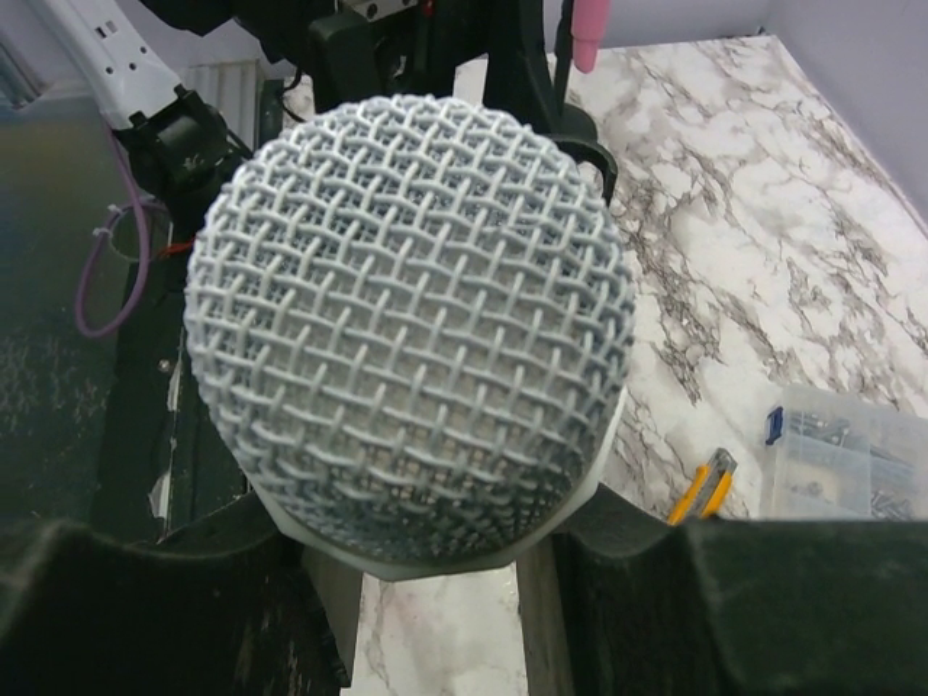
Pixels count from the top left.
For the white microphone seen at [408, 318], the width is 5.4 cm.
